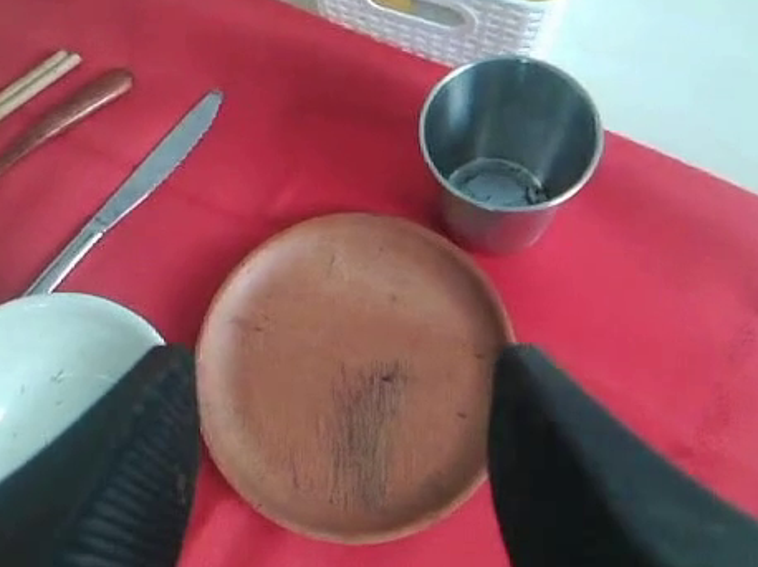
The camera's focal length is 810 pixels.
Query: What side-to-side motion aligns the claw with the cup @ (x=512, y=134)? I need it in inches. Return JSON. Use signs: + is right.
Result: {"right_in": 3.5}
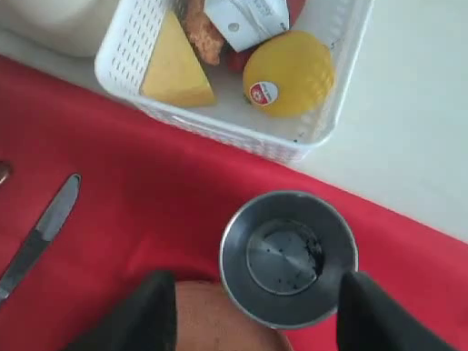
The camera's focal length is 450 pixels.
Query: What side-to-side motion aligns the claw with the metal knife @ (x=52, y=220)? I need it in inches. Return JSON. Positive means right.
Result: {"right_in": -6.0}
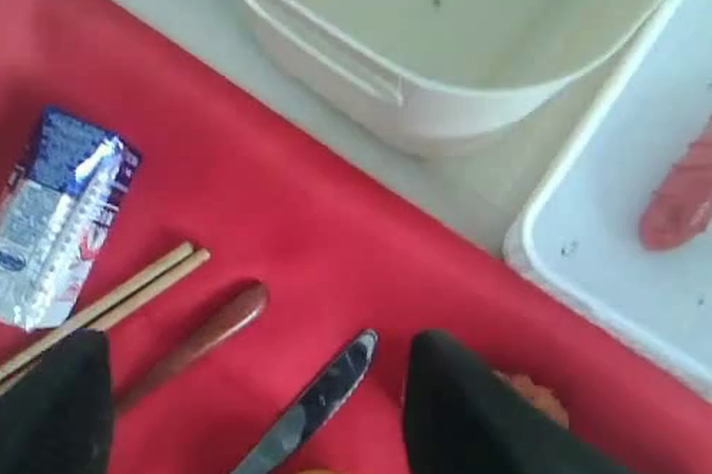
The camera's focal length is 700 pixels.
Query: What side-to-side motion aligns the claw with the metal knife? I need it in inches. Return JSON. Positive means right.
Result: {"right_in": 1.5}
